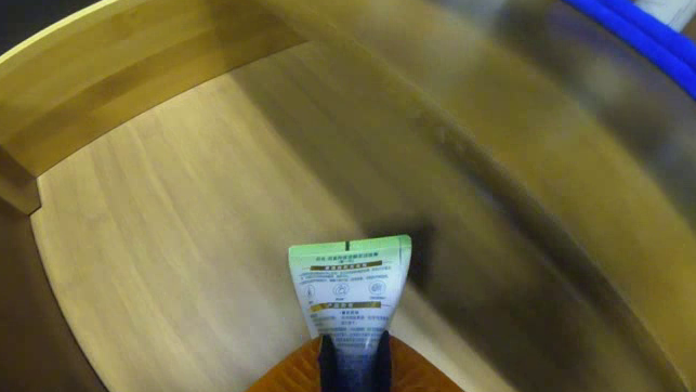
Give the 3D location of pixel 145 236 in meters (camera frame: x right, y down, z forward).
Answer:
(-0.108, 0.024, 0.166)

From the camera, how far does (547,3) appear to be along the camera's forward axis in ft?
0.483

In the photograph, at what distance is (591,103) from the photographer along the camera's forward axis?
0.103 meters

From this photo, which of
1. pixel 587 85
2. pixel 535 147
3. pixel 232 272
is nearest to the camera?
pixel 535 147

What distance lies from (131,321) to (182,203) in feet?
0.257

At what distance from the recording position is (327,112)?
0.231 metres

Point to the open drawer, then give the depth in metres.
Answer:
(171, 199), 0.179 metres

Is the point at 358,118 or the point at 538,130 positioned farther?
the point at 358,118

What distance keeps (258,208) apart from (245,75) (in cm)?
11.7

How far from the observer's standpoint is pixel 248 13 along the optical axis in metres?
0.192

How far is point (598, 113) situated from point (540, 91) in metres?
0.025

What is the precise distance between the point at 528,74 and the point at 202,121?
18.5 cm

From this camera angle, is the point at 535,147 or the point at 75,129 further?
the point at 75,129

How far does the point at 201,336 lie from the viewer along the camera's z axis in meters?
0.148

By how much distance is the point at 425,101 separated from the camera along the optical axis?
0.091m

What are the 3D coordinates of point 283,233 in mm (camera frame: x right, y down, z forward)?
(-34, 22, 183)

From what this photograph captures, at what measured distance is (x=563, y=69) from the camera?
11.1 centimetres

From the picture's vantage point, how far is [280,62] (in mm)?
244

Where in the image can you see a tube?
(352,290)
